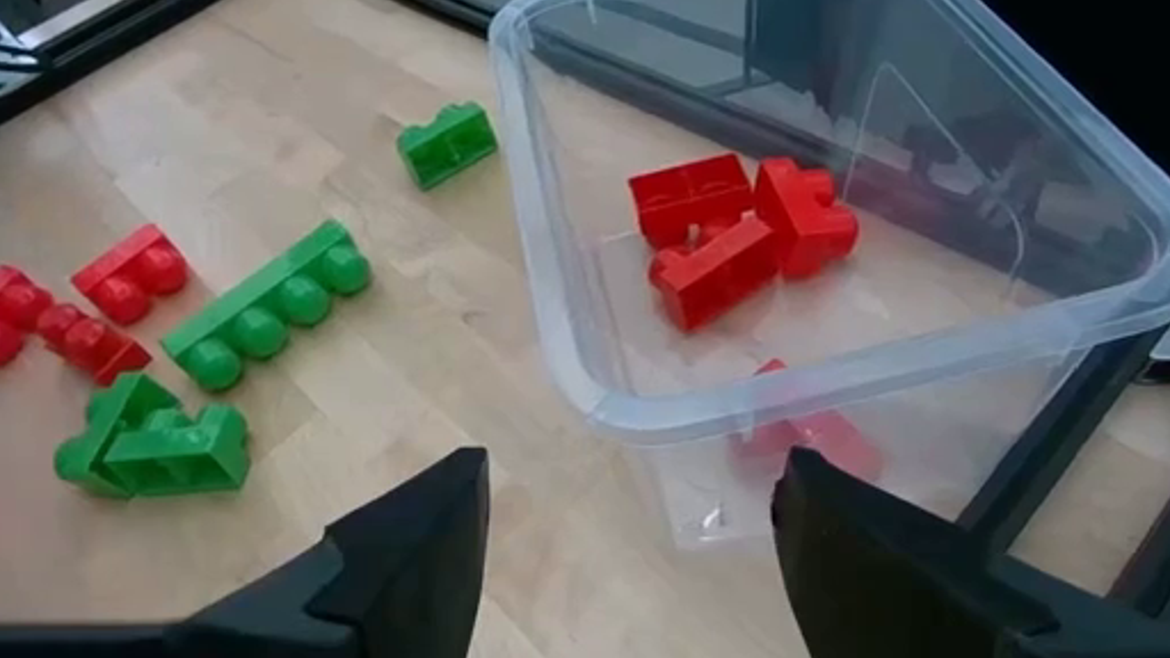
Estimate the green block at (236, 330)'s real width, not how big it looks in the image.
Answer:
4.0 centimeters
Whats the length of the green block at (236, 330)
Answer:
11.8 centimeters
